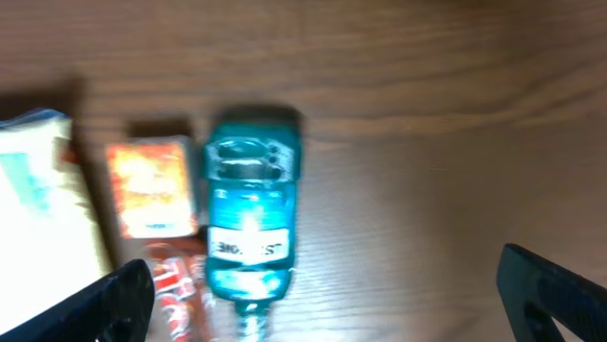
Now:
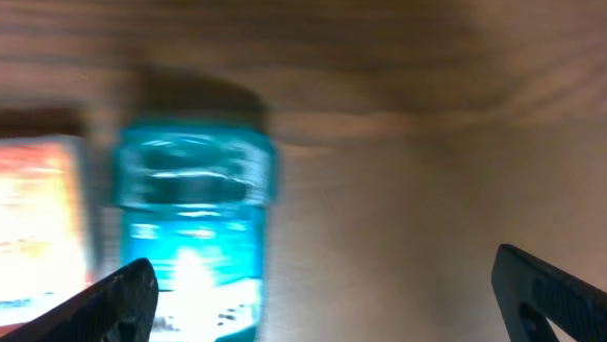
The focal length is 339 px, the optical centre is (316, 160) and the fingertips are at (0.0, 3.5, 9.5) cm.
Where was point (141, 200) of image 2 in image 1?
[219, 176]
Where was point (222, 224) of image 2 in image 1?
[264, 193]
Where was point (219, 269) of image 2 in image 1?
[262, 220]
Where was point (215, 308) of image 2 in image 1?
[261, 244]
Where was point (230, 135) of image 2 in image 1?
[270, 138]
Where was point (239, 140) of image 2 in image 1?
[276, 141]
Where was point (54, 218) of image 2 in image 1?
[175, 183]
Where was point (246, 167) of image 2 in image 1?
[279, 158]
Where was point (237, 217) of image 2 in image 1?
[274, 189]
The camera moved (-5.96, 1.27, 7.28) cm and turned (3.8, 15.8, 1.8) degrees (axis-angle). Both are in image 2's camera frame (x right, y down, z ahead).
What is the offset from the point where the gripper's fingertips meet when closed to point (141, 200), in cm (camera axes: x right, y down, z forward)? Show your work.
In image 1: (219, 176)
Lens distortion: small
Without the rotation = (219, 176) rotated by (-3.8, -15.8, -1.8) degrees = (106, 207)
Parallax in x = 106 - 141 = -35 px
Pixels from centre = 106 - 316 = -210 px
Depth = (focal length * move right - pixels from centre * move ahead) / parallax = (339 * (-5.96) - (-210) * 7.28) / (-35) = (-2020.44 - (-1528.8)) / (-35) = -491.64 / (-35) = 14.0 cm
Right of the camera = (x - centre x) * depth / focal length = (141 - 316) * 14.0 / 339 = -7.2 cm
Down from the camera = (y - centre y) * depth / focal length = (200 - 160) * 14.0 / 339 = 1.7 cm
From the fingertips = (right, down, depth) - fingertips = (-7.2, 1.7, 14.0) - (0.0, 3.5, 9.5) = (-7.2, -1.8, 4.5) cm
Would the fingertips close on that exact spot? no
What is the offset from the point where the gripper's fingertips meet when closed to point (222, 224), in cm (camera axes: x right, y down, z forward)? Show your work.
In image 1: (264, 193)
Lens distortion: small
Without the rotation = (264, 193) rotated by (-3.8, -15.8, -1.8) degrees = (162, 223)
Parallax in x = 162 - 222 = -60 px
Pixels from centre = 162 - 316 = -154 px
Depth = (focal length * move right - pixels from centre * move ahead) / parallax = (339 * (-5.96) - (-154) * 7.28) / (-60) = (-2020.44 - (-1121.12)) / (-60) = -899.32 / (-60) = 15.0 cm
Right of the camera = (x - centre x) * depth / focal length = (222 - 316) * 15.0 / 339 = -4.2 cm
Down from the camera = (y - centre y) * depth / focal length = (224 - 160) * 15.0 / 339 = 2.8 cm
From the fingertips = (right, down, depth) - fingertips = (-4.2, 2.8, 15.0) - (0.0, 3.5, 9.5) = (-4.2, -0.7, 5.5) cm
Would the fingertips close on that exact spot? no
